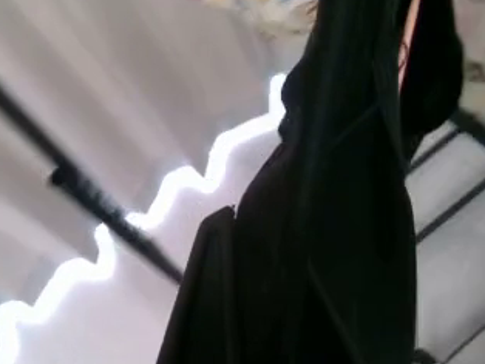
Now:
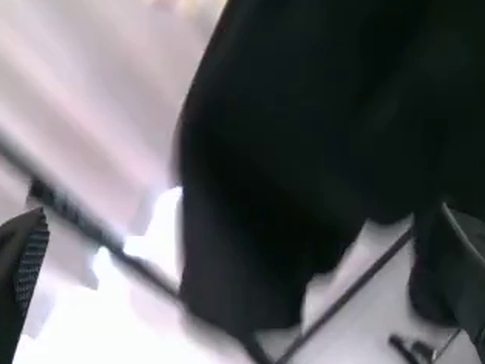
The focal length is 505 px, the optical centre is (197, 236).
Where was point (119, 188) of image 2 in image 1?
[129, 164]
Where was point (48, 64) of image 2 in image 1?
[69, 31]
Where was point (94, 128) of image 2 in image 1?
[110, 101]
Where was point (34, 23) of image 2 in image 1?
out of view
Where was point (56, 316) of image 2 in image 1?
[54, 286]
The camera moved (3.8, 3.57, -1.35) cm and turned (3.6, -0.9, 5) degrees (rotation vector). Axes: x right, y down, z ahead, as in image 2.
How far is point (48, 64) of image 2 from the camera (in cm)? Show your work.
Same point in image 1: (69, 31)
Lens distortion: small
Corrected for the turn = (69, 31) rotated by (-3.6, 0.9, -5) degrees = (65, 79)
Disparity in x = 65 - 48 = 17 px
Pixels from centre = 65 - 197 = -132 px
Depth = (focal length · move right - pixels from centre · move ahead) / disparity = (505 · 3.8 - (-132) · (-1.35)) / 17 = (1919 - 178.2) / 17 = 1740.8 / 17 = 102.4 cm
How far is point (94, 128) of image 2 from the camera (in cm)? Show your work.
Same point in image 1: (110, 101)
Lens distortion: small
Corrected for the turn = (110, 101) rotated by (-3.6, 0.9, -5) degrees = (109, 142)
Disparity in x = 109 - 94 = 15 px
Pixels from centre = 109 - 197 = -88 px
Depth = (focal length · move right - pixels from centre · move ahead) / disparity = (505 · 3.8 - (-88) · (-1.35)) / 15 = (1919 - 118.8) / 15 = 1800.2 / 15 = 120.0 cm
